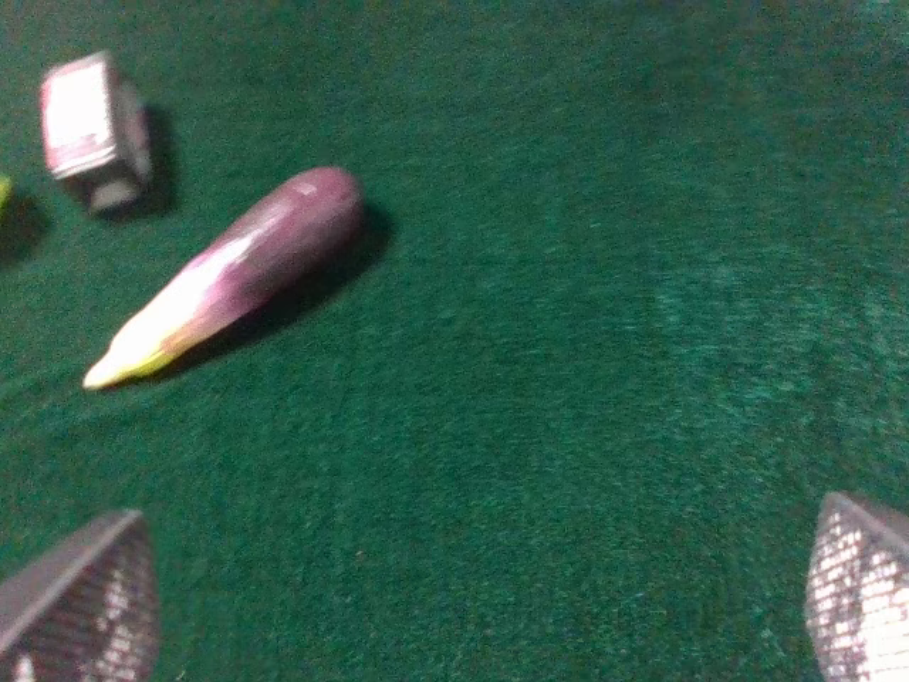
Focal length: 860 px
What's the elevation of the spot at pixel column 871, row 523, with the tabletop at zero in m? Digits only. 0.316
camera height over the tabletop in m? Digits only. 0.415
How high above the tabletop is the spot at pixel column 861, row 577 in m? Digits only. 0.311
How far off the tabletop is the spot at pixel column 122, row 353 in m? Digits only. 0.017
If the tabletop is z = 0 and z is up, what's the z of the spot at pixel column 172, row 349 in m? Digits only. 0.017
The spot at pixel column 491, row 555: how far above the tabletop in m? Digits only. 0.000
